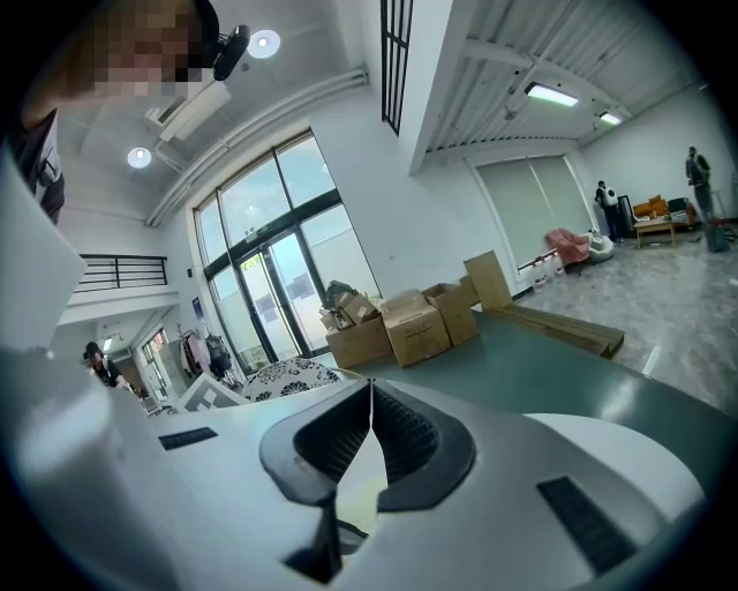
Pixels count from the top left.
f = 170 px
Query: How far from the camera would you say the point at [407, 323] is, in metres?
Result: From the viewpoint of this photo, the point at [407, 323] is 1.627 metres away.
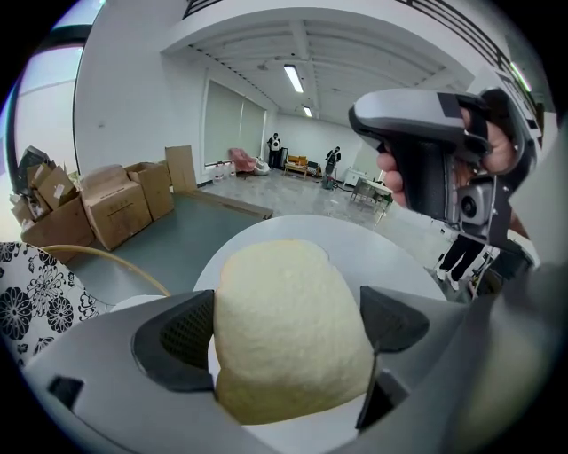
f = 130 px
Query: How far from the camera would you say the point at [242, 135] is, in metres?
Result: From the viewpoint of this photo, the point at [242, 135] is 3.768 metres away.
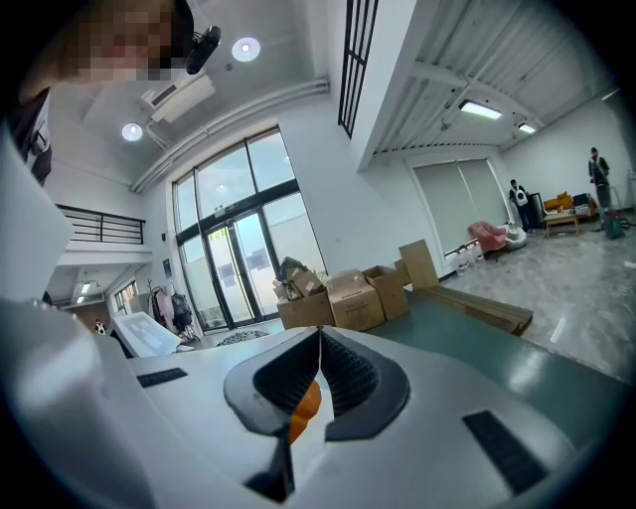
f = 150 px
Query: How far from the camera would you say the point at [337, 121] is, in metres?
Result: From the viewpoint of this photo, the point at [337, 121] is 2.709 metres away.
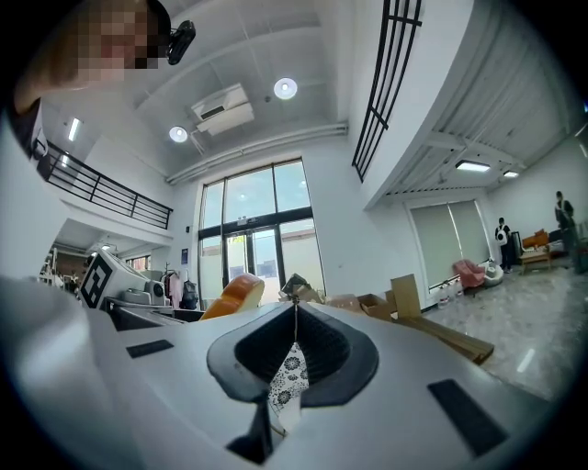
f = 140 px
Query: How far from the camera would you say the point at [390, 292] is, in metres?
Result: From the viewpoint of this photo, the point at [390, 292] is 2.435 metres away.
